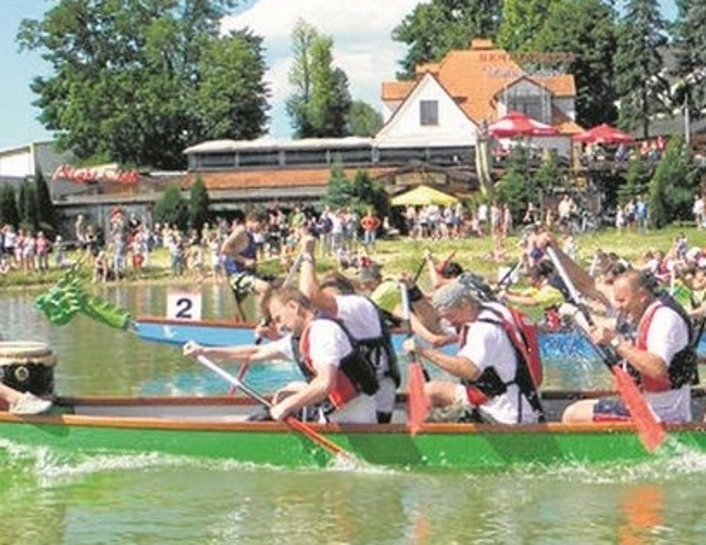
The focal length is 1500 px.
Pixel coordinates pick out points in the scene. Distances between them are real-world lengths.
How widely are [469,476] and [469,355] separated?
101cm

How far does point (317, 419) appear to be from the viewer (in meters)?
11.4

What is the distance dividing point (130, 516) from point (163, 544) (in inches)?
32.9

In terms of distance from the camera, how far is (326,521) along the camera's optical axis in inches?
399

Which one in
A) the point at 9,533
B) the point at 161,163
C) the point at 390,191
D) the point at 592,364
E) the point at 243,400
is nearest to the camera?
the point at 9,533

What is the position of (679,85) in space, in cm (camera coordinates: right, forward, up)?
(1478, 6782, 847)

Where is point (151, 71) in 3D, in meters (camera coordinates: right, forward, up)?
(-10.76, 79.38, 10.71)

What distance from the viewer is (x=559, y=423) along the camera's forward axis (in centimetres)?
1142

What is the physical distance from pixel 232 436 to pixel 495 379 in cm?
200

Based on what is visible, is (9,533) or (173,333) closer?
(9,533)

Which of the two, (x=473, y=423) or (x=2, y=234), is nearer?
(x=473, y=423)

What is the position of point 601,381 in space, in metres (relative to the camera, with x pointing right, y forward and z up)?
(3.06, 18.54, -1.34)

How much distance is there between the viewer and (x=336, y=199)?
54.0m

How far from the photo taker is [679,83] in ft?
225

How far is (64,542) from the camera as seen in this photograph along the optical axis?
9846 mm

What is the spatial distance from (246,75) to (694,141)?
970 inches

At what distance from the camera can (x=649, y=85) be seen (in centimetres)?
6842

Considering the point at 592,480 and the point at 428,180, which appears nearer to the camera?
the point at 592,480

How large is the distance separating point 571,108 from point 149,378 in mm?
52952

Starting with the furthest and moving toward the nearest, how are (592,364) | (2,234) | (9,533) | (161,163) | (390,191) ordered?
(161,163), (390,191), (2,234), (592,364), (9,533)

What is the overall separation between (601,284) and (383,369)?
4401 mm

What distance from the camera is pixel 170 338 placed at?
20541 mm

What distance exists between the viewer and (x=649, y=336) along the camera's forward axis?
1065cm
